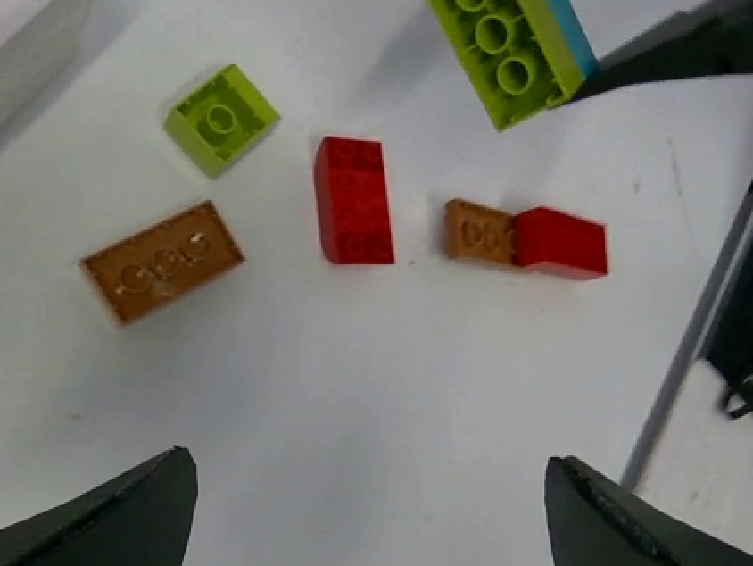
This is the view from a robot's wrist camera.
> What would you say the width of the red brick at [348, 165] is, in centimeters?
It's about 3.4 centimeters across.
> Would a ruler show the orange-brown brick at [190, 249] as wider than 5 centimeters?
No
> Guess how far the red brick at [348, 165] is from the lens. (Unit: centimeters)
About 34.4 centimeters from the camera.
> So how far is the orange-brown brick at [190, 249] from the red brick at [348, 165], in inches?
Just about 3.5 inches.
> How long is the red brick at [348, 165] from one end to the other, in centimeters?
It's about 6.1 centimeters long.
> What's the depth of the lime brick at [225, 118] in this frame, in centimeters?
Roughly 31.7 centimeters.
